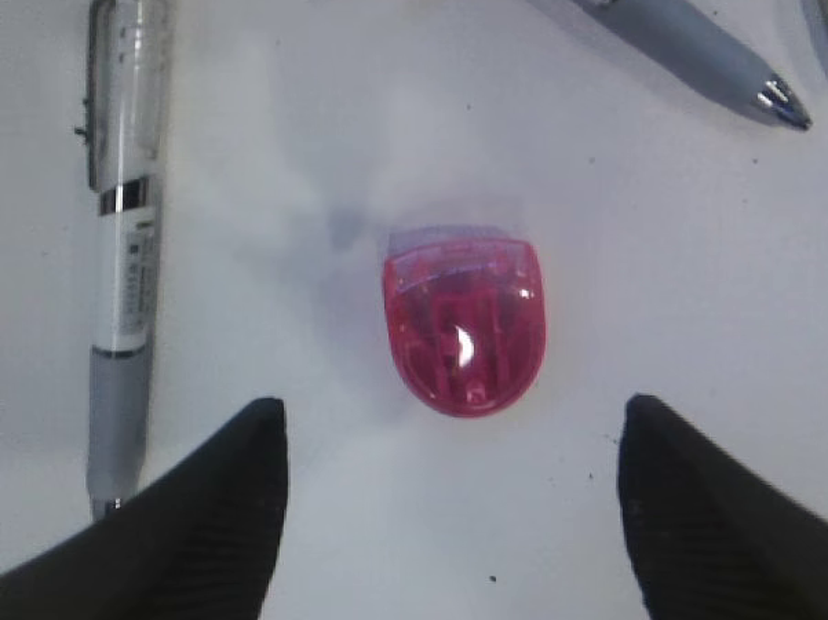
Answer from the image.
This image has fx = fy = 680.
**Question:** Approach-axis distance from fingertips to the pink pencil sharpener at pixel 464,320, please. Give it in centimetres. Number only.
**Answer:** 3.7

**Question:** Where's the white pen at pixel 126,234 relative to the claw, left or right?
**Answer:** left

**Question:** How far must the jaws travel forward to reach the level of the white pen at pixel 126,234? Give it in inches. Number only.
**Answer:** 1.7

